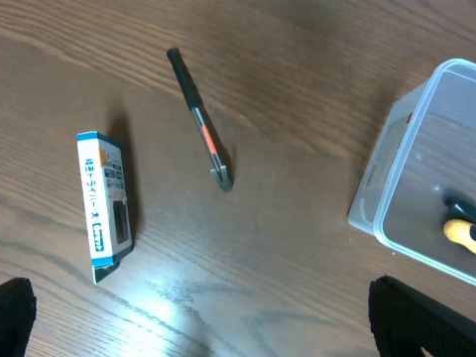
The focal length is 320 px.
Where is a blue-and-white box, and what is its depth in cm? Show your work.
Location: (99, 148)
Edge pixels: (96, 132), (113, 263)
Size in the image = √((113 − 96)² + (263 − 132)²) = 132 px
Actual size ≈ 13.0 cm
Distance from the camera = focal length × actual size / size in the image = 320 × 13.0 / 132 = 31.5 cm
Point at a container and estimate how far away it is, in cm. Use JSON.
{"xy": [449, 148], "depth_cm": 38.7}
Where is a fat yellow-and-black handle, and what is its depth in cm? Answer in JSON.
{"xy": [464, 233], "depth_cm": 35.2}
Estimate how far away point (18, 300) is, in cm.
8.4
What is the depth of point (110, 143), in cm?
35.2
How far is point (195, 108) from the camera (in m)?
0.38
